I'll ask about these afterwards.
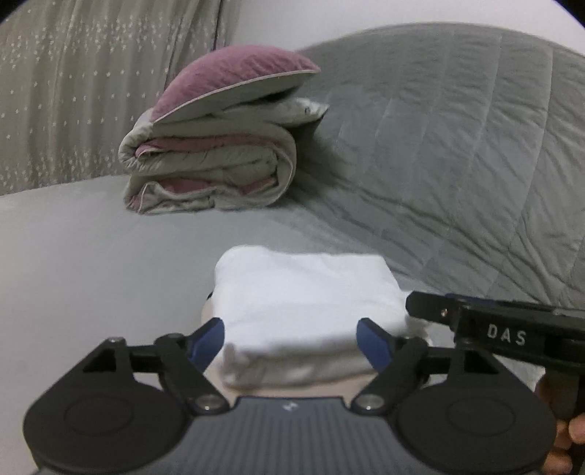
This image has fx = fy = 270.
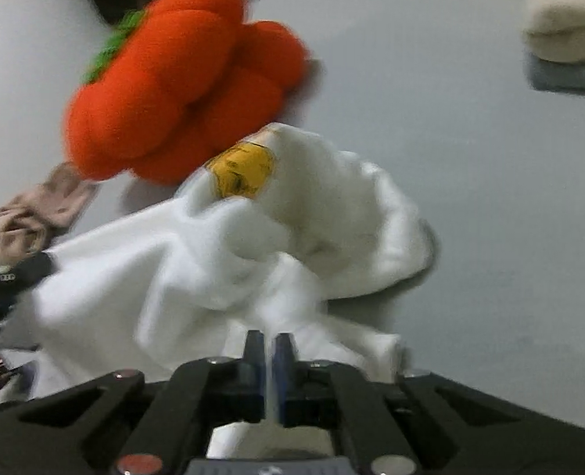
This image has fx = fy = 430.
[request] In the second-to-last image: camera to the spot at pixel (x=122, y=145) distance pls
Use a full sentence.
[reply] The camera sees the spot at pixel (x=122, y=145) at a depth of 20.5 in.
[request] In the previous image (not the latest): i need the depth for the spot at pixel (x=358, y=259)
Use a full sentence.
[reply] The spot at pixel (x=358, y=259) appears at a camera distance of 11.3 in.
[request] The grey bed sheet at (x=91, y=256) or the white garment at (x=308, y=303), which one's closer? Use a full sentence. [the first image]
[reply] In the comparison between the white garment at (x=308, y=303) and the grey bed sheet at (x=91, y=256), the closer to the camera is the white garment.
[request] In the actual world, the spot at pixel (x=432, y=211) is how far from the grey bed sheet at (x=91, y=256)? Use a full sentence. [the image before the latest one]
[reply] Measured point to point, the spot at pixel (x=432, y=211) and the grey bed sheet at (x=91, y=256) are 27.1 in apart.
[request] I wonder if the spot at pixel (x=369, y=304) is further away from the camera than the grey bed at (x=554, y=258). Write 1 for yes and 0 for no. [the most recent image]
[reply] 1
